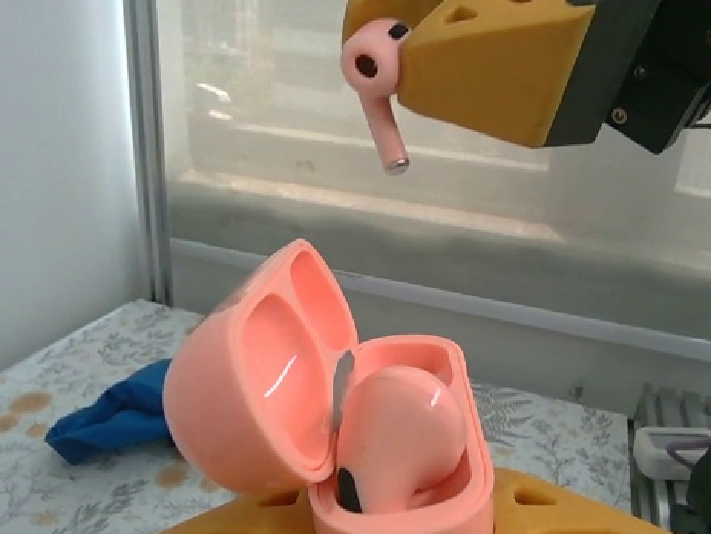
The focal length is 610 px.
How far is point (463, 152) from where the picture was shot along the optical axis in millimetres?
794

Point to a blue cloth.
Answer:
(106, 425)

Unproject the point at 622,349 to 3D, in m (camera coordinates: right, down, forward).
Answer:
(0.365, 0.112, 0.796)

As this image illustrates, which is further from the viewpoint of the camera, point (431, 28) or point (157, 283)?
point (157, 283)

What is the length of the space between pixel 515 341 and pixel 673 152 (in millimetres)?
325

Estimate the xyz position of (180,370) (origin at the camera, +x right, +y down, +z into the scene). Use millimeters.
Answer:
(-19, 11, 66)

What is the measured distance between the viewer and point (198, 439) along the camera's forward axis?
0.065m

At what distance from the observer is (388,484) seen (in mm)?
66

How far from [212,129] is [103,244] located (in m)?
0.228

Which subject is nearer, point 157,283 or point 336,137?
point 336,137

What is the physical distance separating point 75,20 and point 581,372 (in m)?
0.808

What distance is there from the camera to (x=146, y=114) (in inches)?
34.05

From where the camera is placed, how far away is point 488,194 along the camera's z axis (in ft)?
2.628

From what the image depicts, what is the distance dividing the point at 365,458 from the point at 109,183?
0.897 metres

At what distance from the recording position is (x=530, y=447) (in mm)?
637

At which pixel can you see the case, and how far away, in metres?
(406, 522), 0.060 metres

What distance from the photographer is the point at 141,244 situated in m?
0.939

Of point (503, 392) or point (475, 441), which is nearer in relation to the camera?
point (475, 441)

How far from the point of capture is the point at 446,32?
120mm
